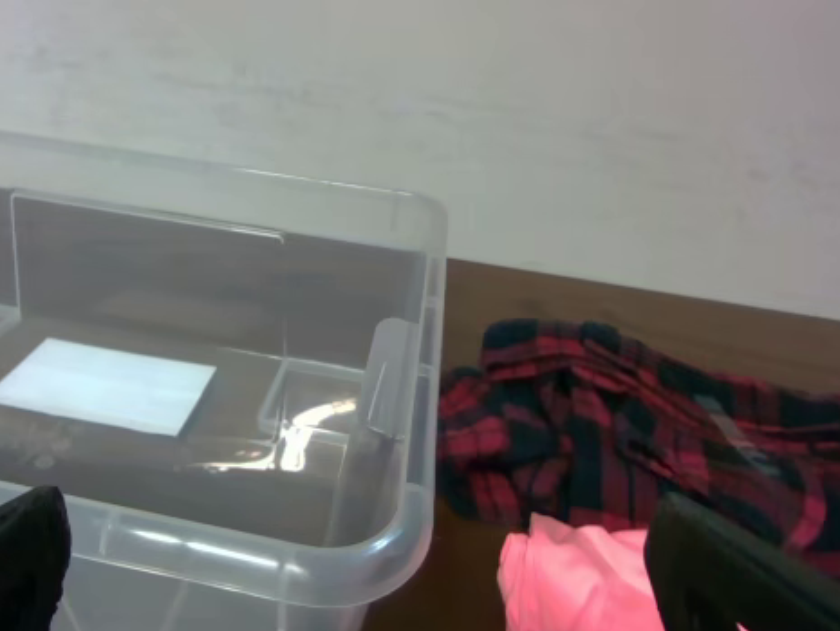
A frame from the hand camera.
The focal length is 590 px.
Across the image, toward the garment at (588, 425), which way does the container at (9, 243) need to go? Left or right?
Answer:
Right.
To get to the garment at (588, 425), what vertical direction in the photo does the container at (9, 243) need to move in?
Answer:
Down.
